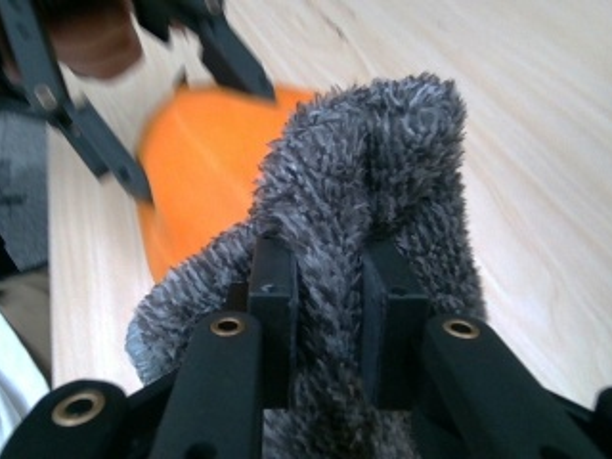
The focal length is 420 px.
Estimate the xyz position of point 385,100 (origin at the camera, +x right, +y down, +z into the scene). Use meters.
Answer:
(0.015, -0.025, 0.082)

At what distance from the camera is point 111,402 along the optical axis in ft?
0.177

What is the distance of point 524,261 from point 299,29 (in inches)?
11.21

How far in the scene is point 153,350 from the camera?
8.0cm

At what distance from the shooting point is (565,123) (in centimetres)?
28.6

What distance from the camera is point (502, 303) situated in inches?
8.37

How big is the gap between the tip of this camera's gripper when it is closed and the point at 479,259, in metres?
0.147

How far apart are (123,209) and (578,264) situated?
10.53 inches

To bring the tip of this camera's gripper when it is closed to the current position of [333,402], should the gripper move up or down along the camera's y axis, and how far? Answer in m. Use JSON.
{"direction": "down", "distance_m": 0.027}

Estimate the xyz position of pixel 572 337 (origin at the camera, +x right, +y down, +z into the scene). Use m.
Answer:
(0.123, 0.050, 0.200)

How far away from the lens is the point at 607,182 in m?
0.253

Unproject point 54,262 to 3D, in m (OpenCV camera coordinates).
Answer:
(-0.156, 0.021, 0.246)

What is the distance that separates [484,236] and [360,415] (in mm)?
182

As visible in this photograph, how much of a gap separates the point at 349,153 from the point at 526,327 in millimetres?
170

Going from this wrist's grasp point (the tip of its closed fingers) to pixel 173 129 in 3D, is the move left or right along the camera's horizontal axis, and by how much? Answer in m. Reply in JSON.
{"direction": "left", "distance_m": 0.050}

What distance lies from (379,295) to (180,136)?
0.345ft

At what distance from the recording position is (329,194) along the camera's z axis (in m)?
0.078

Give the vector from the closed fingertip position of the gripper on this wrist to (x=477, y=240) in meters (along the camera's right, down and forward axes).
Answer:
(0.093, -0.001, 0.123)

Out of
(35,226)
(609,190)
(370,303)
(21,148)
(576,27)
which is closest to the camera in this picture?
(370,303)

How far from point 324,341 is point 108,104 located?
1.111ft

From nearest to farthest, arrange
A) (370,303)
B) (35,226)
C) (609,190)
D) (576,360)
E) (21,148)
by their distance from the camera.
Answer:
(370,303) → (576,360) → (609,190) → (35,226) → (21,148)

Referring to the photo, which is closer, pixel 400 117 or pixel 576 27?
pixel 400 117

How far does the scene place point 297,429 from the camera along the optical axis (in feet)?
0.263

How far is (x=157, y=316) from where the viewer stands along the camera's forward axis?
0.081 m

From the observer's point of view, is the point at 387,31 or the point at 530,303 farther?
the point at 387,31

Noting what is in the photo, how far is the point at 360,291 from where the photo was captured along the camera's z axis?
8.0 cm

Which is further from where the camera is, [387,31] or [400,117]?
[387,31]
